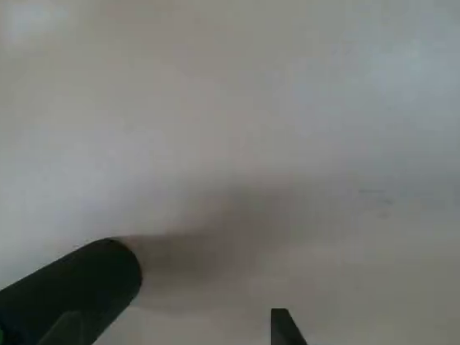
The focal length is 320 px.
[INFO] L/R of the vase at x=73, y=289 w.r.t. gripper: left
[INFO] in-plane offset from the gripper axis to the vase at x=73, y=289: 111mm left / 49mm down
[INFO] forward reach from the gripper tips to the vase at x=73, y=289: 144mm
